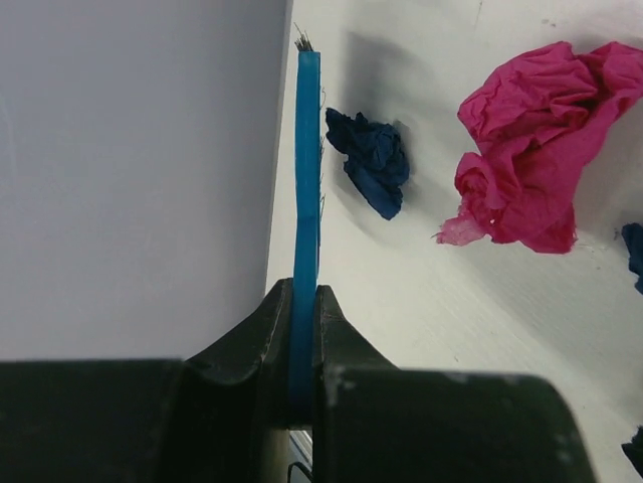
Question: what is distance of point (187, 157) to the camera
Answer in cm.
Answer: 31.6

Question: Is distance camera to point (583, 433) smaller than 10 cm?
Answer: no

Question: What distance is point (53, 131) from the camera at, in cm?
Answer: 24.3

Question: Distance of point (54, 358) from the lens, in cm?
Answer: 36.9

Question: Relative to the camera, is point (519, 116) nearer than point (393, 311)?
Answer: yes

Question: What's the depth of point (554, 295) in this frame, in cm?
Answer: 16.4

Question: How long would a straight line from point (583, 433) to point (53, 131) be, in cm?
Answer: 33.2

